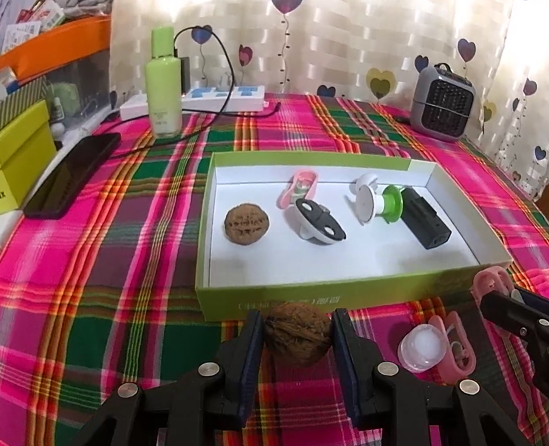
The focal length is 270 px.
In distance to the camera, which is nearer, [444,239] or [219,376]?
[219,376]

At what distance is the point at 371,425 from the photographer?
5.8 centimetres

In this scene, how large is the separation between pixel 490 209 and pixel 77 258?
455 mm

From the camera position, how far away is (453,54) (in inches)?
19.14

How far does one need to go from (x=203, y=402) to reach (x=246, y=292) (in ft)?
0.25

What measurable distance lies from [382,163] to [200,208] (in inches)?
7.18

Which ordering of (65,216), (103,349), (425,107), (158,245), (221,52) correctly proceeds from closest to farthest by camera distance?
(103,349) < (158,245) < (65,216) < (425,107) < (221,52)

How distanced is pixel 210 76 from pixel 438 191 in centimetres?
50.9

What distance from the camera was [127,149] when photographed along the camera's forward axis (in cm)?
31.8

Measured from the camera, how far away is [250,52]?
0.48 meters

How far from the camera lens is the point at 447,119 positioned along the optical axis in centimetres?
39.2

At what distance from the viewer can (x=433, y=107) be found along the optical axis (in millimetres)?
386

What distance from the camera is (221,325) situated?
155mm

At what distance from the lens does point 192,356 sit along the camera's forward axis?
14.0 centimetres

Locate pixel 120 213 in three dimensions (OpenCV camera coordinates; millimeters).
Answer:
(-145, -11, 228)

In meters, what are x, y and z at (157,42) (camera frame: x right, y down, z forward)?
(-0.147, -0.223, 0.260)

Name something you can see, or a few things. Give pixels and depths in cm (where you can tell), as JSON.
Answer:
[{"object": "clear round cap", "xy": [424, 347]}, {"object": "green box lid", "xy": [297, 296]}, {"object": "small grey heater", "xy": [444, 105], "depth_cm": 37.9}, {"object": "pink clip", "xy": [457, 347], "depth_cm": 13.1}, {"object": "white-and-green spool", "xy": [379, 203], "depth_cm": 21.5}, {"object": "black block", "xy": [424, 223], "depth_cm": 21.2}]

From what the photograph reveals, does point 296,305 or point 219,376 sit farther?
point 296,305
